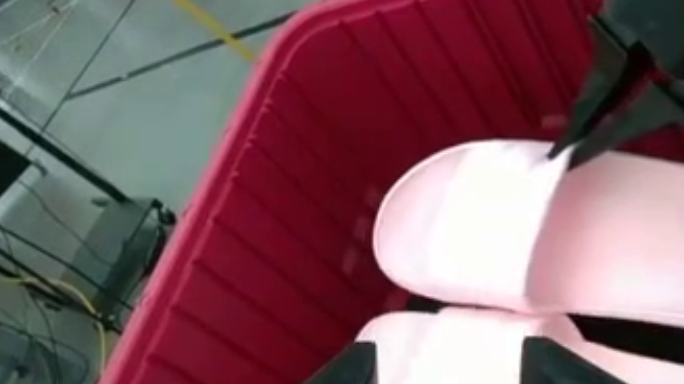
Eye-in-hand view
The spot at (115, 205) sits 3187 mm from the camera.
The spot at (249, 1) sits 3905 mm from the camera.
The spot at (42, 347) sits 2700 mm from the camera.
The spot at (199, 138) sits 3260 mm from the camera.
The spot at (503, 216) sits 378 mm from the camera.
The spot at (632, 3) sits 267 mm from the camera.
